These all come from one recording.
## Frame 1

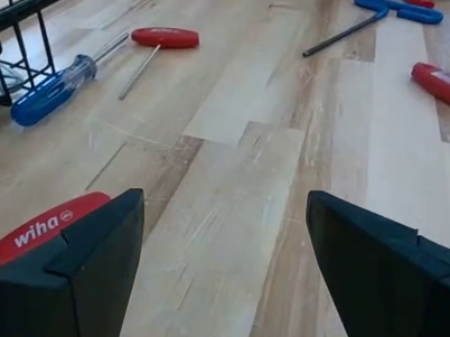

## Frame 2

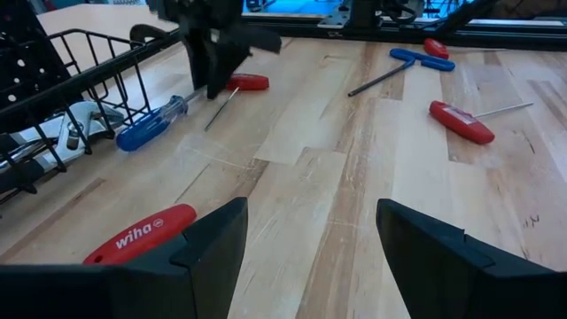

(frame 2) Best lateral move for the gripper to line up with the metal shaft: right.
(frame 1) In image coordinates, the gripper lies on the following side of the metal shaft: right.
